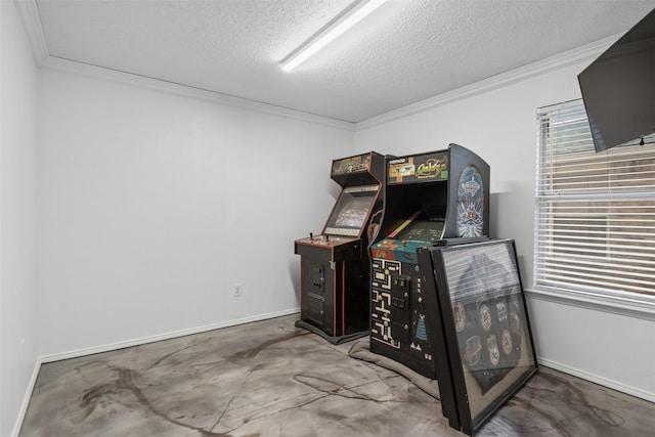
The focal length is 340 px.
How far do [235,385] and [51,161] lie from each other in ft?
7.73

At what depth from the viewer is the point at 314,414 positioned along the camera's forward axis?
2062 millimetres

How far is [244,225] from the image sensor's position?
12.5ft

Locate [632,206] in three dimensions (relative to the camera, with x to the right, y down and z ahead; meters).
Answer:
(2.16, -0.09, 2.38)

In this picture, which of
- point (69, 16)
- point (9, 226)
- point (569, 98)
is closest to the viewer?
point (9, 226)

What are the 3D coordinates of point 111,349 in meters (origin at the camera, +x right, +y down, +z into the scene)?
(-1.93, 1.17, 3.01)

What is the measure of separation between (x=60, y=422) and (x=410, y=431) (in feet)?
6.75

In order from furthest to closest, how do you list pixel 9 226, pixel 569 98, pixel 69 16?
1. pixel 569 98
2. pixel 69 16
3. pixel 9 226

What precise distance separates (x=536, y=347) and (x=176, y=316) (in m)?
3.31

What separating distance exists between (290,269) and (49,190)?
2.43 meters

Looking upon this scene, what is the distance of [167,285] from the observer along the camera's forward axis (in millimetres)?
3326

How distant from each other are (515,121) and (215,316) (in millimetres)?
3495

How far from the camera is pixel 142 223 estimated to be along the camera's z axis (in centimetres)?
320

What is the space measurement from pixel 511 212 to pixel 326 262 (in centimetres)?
174

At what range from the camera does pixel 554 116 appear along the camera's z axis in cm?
274

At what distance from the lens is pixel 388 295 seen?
2.78m

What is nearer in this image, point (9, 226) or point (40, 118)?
point (9, 226)

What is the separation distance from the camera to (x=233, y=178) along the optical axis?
147 inches

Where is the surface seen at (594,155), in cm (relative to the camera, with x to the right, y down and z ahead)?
(202, -48, 256)

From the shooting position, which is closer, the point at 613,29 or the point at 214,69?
the point at 613,29

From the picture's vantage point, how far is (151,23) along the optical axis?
7.47 feet

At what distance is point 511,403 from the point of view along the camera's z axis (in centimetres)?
218

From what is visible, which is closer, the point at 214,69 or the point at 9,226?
the point at 9,226
